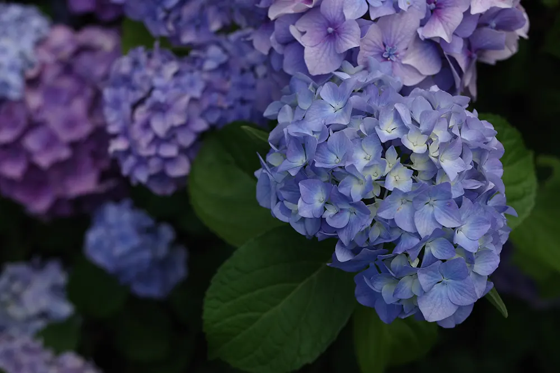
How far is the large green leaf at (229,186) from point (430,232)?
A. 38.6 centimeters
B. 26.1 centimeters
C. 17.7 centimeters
C
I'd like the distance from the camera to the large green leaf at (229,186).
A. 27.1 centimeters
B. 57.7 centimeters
B
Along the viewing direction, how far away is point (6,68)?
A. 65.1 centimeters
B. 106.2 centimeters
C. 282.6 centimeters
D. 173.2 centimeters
A
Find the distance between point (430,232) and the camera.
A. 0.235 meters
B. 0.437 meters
B
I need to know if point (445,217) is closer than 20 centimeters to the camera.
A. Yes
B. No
B
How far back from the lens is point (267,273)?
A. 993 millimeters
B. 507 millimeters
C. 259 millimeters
B
